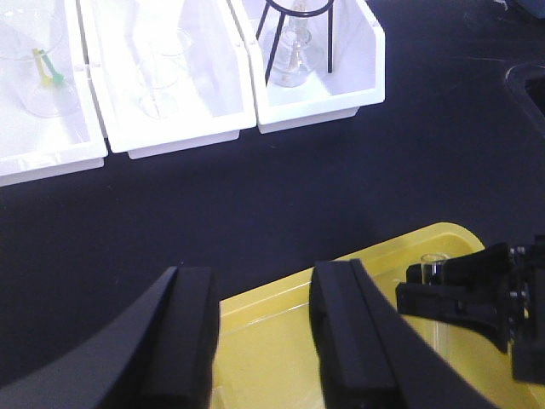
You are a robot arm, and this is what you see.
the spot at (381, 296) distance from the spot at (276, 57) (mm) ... 458
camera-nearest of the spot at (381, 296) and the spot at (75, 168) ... spot at (381, 296)
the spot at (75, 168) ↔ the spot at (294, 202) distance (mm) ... 247
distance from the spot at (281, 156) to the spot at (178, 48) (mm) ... 211
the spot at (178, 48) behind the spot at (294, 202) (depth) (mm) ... 87
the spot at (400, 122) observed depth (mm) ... 558
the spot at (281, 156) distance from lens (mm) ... 512
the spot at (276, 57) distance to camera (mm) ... 518
